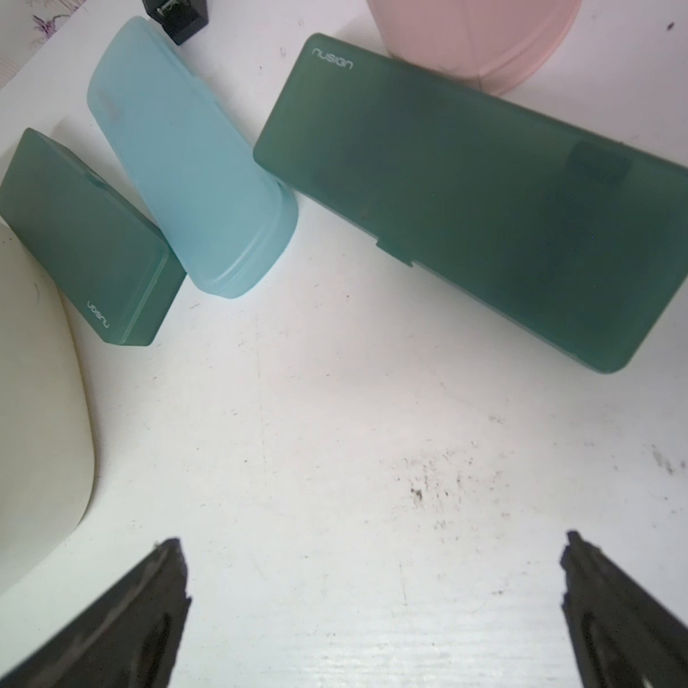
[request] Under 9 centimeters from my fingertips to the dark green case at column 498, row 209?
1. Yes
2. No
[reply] 2
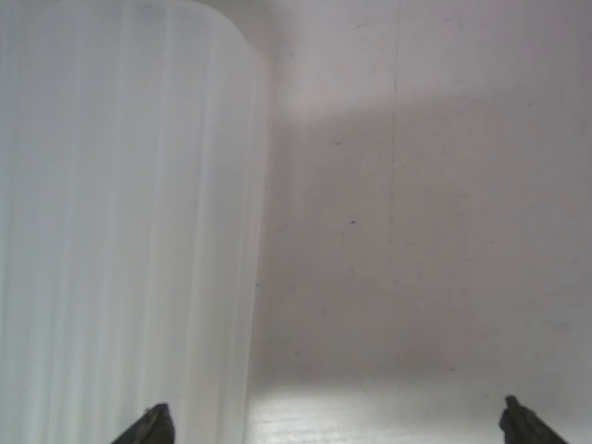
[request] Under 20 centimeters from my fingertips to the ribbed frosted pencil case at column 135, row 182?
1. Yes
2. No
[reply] 1
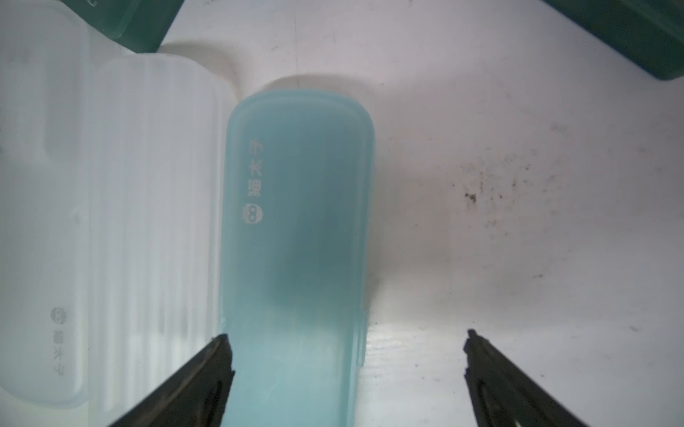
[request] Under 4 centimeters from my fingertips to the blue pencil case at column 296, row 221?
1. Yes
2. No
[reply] 2
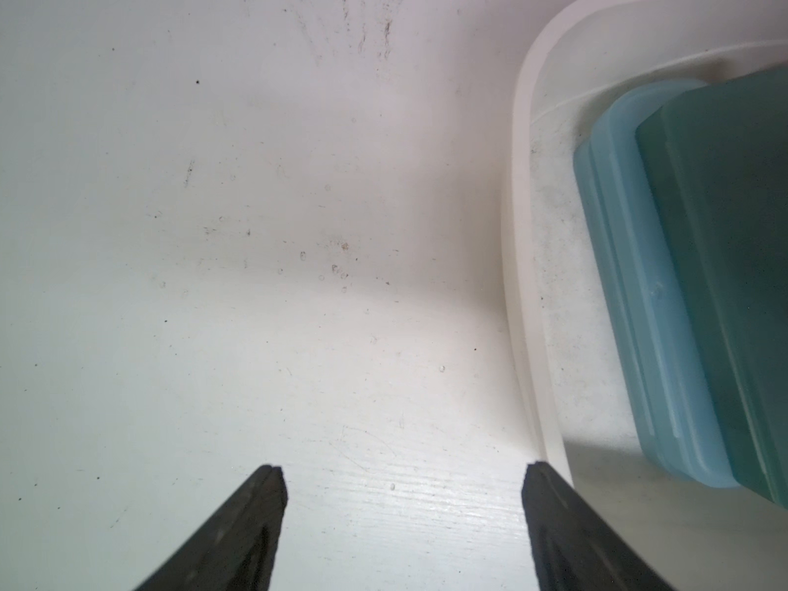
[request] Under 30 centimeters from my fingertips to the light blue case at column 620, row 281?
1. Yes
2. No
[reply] 1
